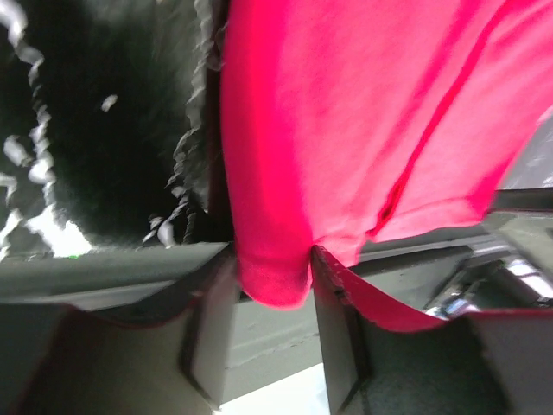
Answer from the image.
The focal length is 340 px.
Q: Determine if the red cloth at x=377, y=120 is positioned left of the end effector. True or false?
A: false
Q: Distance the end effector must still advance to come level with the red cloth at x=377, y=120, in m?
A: 0.034 m more.
